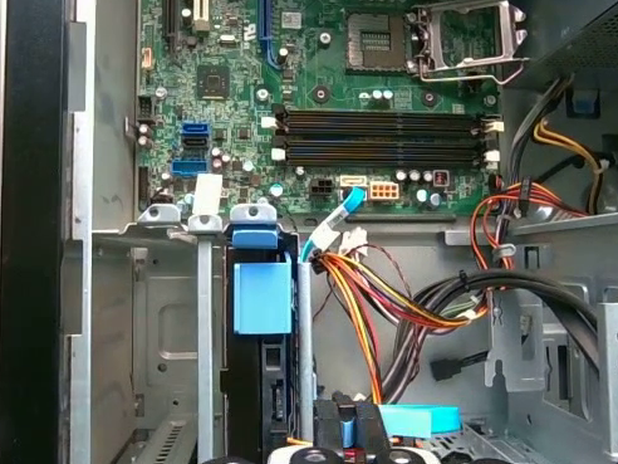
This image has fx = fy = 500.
Query: hey which is further back, the spot at 214,104 or the disk at 260,302
(a) the spot at 214,104
(b) the disk at 260,302
Result: (a) the spot at 214,104
Query: does the spot at 521,33 sit further than 50 cm away from the lens
(a) Yes
(b) No
Result: (b) No
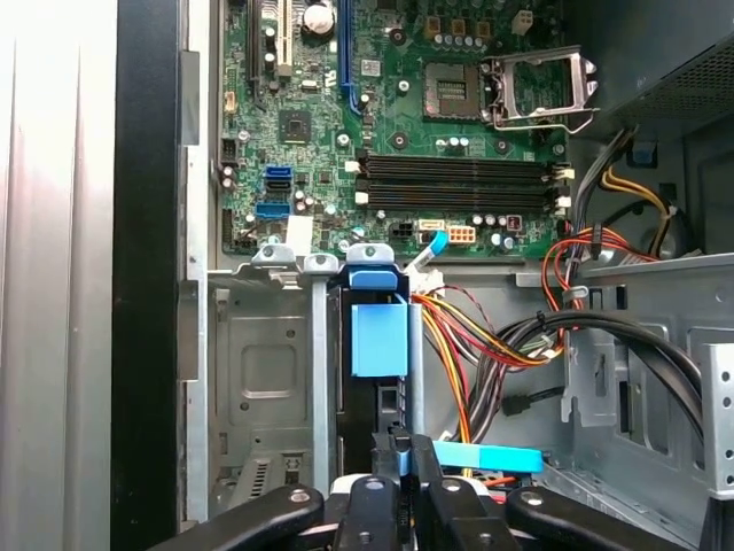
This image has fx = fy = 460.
Query: hey which is further back, the disk at 379,340 or the spot at 293,136
(a) the disk at 379,340
(b) the spot at 293,136
Result: (b) the spot at 293,136
Query: does the spot at 257,243 sit further than 10 cm away from the lens
(a) No
(b) Yes
Result: (b) Yes
